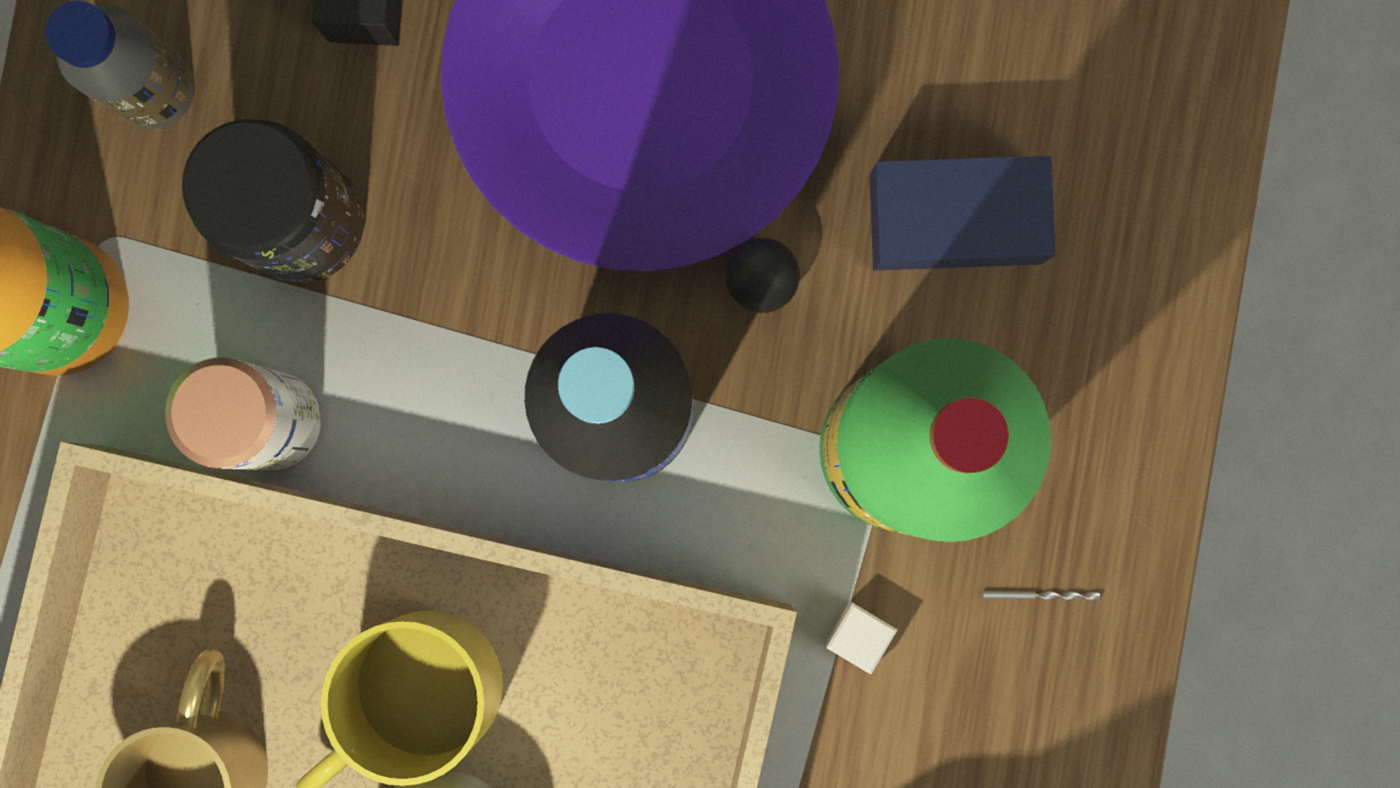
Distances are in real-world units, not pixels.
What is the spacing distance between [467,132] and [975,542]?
348 millimetres

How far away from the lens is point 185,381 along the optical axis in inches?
41.67

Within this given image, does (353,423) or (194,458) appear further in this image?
(353,423)

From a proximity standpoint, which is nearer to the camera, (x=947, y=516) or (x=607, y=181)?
(x=947, y=516)

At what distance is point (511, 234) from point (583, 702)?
0.254m

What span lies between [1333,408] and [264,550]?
126.6cm

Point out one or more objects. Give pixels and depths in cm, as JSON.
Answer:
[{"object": "ball", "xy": [762, 275], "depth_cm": 115.6}]

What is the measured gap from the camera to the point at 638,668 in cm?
118.3

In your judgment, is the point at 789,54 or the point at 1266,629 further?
the point at 1266,629

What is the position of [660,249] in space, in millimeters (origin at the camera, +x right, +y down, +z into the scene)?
(-21, -77, 1177)

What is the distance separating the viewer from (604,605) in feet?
3.886

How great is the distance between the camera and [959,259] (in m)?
1.151

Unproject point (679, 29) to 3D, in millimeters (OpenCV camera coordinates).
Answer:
(-11, -197, 1197)

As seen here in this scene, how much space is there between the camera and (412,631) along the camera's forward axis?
118.0cm

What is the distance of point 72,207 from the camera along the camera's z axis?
3.930ft

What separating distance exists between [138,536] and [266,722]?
0.396 ft

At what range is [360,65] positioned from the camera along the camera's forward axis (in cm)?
120.1

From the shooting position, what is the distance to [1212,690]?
83.40 inches
